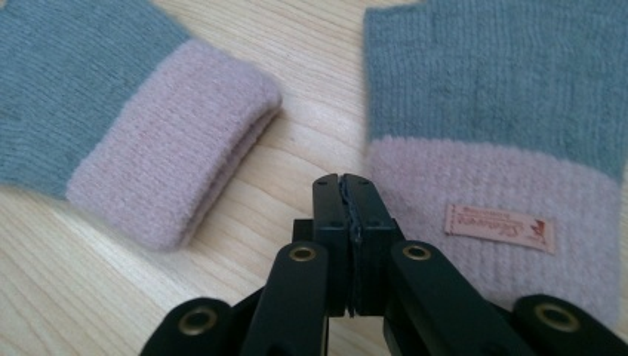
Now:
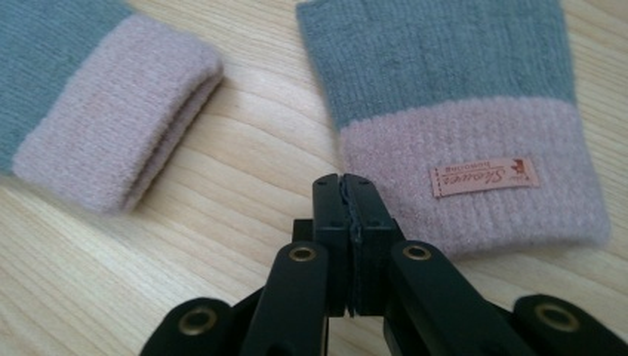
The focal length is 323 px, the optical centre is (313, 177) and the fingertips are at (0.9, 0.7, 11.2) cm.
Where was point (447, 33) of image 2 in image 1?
[507, 75]
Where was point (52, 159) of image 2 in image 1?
[108, 189]
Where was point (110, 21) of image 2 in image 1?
[167, 45]
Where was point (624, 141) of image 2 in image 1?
out of view
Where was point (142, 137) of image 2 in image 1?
[202, 172]
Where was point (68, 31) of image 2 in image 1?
[124, 52]
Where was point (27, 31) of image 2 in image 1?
[82, 50]
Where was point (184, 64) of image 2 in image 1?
[245, 96]
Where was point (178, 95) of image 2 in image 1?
[238, 129]
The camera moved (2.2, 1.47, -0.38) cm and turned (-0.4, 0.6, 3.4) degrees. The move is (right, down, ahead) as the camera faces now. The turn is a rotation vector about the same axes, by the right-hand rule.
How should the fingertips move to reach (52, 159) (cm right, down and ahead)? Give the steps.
In image 1: (108, 189)
Lens distortion: small
With the camera's turn undone = (108, 189) rotated by (0.4, -0.6, -3.4) degrees = (104, 199)
Parallax in x = 104 - 52 = 52 px
Pixels from centre = 104 - 313 = -209 px
Depth = (focal length * move right - pixels from centre * move ahead) / parallax = (323 * 2.2 - (-209) * (-0.38)) / 52 = (710.6 - 79.42) / 52 = 631.18 / 52 = 12.1 cm
Right of the camera = (x - centre x) * depth / focal length = (52 - 313) * 12.1 / 323 = -9.8 cm
Down from the camera = (y - centre y) * depth / focal length = (159 - 177) * 12.1 / 323 = -0.7 cm
From the fingertips = (right, down, depth) - fingertips = (-9.8, -0.7, 12.1) - (0.9, 0.7, 11.2) = (-10.7, -1.4, 0.9) cm
Between the fingers? no
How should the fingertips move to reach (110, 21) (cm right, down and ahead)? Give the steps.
In image 1: (167, 45)
Lens distortion: small
With the camera's turn undone = (167, 45) rotated by (0.4, -0.6, -3.4) degrees = (155, 51)
Parallax in x = 155 - 110 = 45 px
Pixels from centre = 155 - 313 = -158 px
Depth = (focal length * move right - pixels from centre * move ahead) / parallax = (323 * 2.2 - (-158) * (-0.38)) / 45 = (710.6 - 60.04) / 45 = 650.56 / 45 = 14.5 cm
Right of the camera = (x - centre x) * depth / focal length = (110 - 313) * 14.5 / 323 = -9.1 cm
Down from the camera = (y - centre y) * depth / focal length = (21 - 177) * 14.5 / 323 = -7.0 cm
From the fingertips = (right, down, depth) - fingertips = (-9.1, -7.0, 14.5) - (0.9, 0.7, 11.2) = (-10.0, -7.7, 3.3) cm
Between the fingers? no
